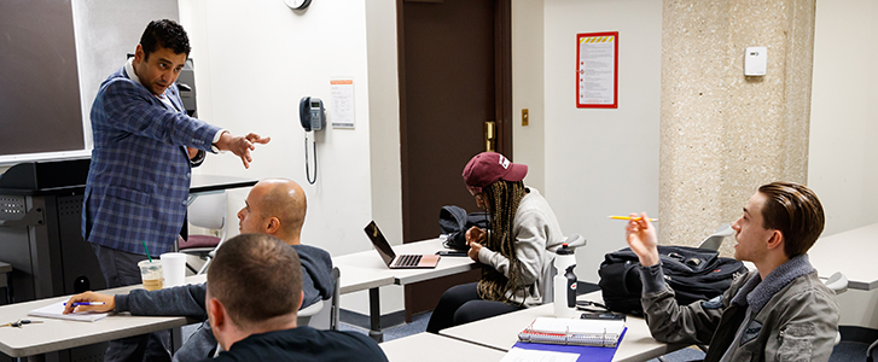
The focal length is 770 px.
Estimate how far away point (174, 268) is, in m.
2.711
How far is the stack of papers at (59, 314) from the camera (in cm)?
253.3
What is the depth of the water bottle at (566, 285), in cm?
254.3
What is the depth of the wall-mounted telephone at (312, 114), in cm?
478.5
